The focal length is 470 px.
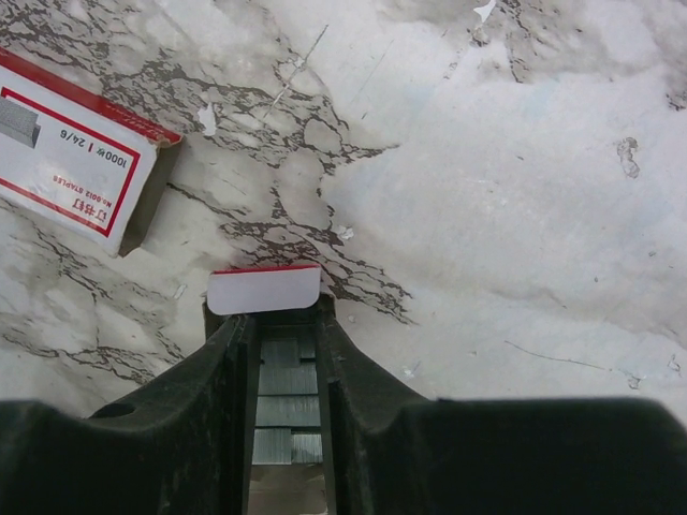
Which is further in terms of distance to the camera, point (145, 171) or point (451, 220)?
point (451, 220)

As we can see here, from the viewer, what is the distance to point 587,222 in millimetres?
152

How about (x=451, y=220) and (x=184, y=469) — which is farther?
(x=451, y=220)

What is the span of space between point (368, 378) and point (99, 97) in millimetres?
117

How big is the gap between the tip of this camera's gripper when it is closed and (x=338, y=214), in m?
0.038

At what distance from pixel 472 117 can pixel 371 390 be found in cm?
9.5

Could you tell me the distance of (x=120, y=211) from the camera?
12.9cm

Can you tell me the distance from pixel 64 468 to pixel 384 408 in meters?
0.048

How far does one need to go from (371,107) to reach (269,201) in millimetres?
42

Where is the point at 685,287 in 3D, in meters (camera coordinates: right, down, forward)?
(0.109, 0.010, 0.159)

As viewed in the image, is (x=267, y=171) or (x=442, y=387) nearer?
(x=267, y=171)

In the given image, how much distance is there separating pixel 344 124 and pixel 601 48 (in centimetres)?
7.6

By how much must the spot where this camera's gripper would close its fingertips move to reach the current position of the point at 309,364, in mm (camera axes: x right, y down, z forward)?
(6, 18, 16)

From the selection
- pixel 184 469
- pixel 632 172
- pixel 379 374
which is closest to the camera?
pixel 184 469

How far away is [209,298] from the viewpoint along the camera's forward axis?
0.140m

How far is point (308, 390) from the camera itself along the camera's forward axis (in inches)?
6.55

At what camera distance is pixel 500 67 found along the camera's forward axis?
0.139 meters

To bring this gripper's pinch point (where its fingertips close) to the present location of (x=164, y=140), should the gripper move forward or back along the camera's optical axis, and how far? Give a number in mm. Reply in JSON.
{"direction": "back", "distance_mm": 20}

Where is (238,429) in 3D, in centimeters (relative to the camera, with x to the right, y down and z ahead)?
(-2.2, 3.5, 9.4)

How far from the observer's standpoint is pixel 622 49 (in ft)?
0.456

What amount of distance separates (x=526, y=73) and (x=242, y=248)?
0.101 metres

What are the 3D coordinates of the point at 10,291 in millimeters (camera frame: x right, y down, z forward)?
(-117, 12, 153)

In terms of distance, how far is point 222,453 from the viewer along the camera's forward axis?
77 millimetres

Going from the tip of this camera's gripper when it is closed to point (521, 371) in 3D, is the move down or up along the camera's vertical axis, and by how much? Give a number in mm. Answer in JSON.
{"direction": "down", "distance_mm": 20}

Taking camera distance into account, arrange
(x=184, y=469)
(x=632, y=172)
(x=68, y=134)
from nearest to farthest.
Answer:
(x=184, y=469), (x=68, y=134), (x=632, y=172)

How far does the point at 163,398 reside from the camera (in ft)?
0.248

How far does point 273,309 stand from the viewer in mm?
140
